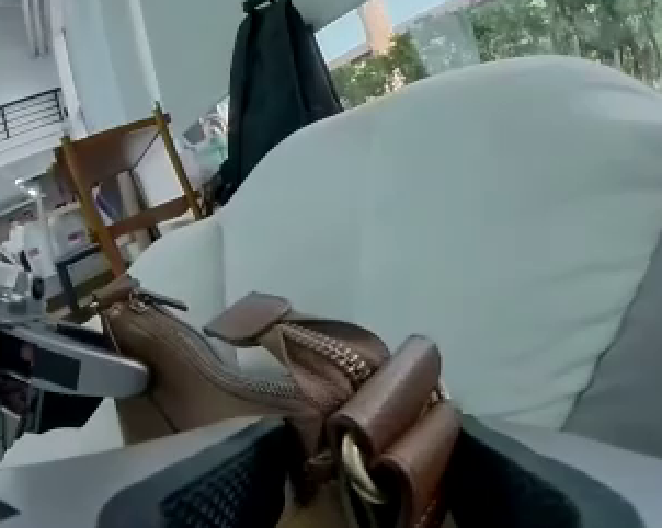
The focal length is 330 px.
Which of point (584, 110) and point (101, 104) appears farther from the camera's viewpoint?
point (101, 104)

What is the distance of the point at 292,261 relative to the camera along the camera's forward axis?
1.071ft

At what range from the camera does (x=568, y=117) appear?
0.485 feet

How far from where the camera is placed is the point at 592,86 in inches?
5.53

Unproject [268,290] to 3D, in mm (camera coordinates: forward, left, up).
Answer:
(346, 65, -27)

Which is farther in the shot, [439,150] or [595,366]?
[439,150]

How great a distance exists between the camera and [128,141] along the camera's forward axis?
0.811m

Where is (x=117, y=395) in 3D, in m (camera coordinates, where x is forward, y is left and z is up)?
(0.198, 0.143, -0.087)

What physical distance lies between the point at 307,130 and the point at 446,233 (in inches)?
9.41

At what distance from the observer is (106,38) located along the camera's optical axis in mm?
1293

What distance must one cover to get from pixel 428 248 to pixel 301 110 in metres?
0.555

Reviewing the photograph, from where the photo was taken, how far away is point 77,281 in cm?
175.3

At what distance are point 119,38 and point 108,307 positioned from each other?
185.0cm

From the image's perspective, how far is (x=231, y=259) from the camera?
16.06 inches

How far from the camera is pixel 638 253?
0.393 feet

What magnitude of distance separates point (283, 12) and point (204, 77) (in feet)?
2.012

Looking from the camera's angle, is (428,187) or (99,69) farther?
(99,69)
